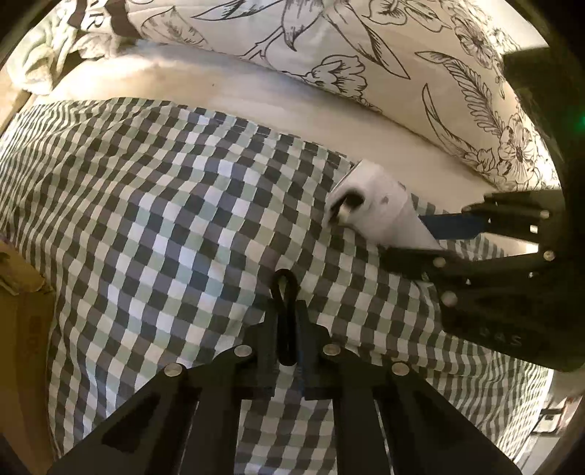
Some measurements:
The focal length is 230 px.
closer to viewer the spot at (469,334) vs the spot at (101,229): the spot at (469,334)
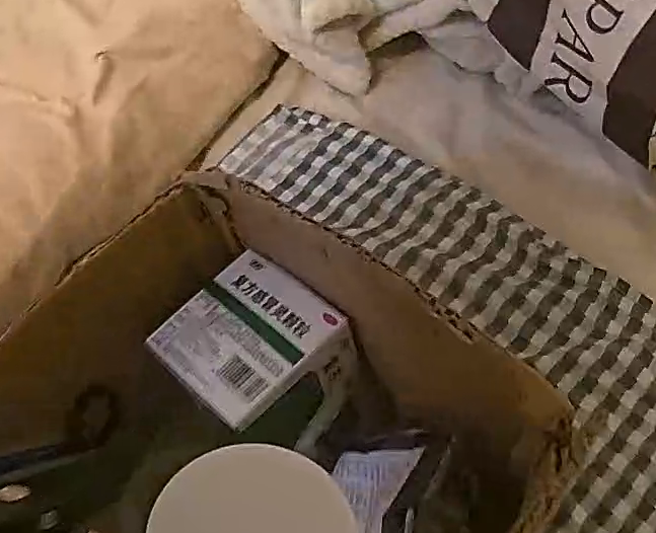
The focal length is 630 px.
closer to viewer the spot at (308,71) vs the spot at (419,20): the spot at (419,20)
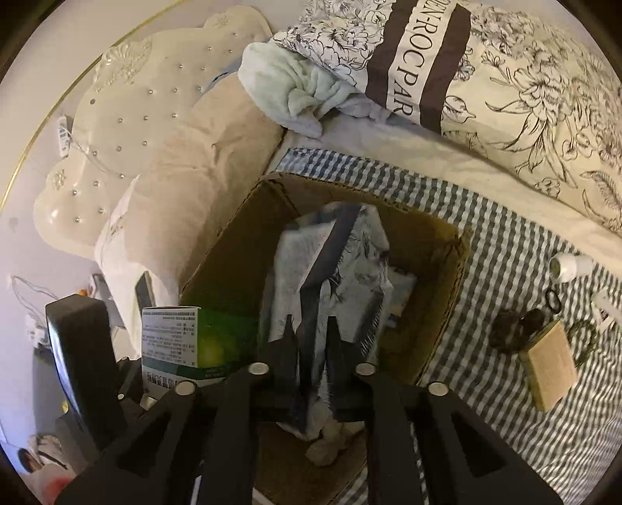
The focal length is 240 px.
closer to viewer the spot at (477,390) vs the spot at (486,174): the spot at (477,390)
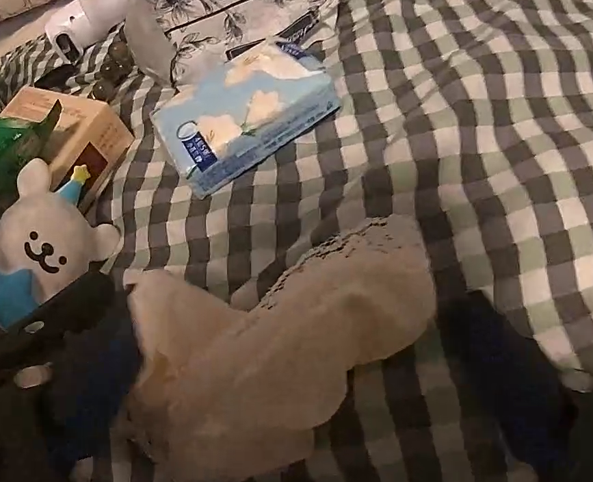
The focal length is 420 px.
closer to viewer the spot at (296,67) vs the spot at (25,349): the spot at (25,349)
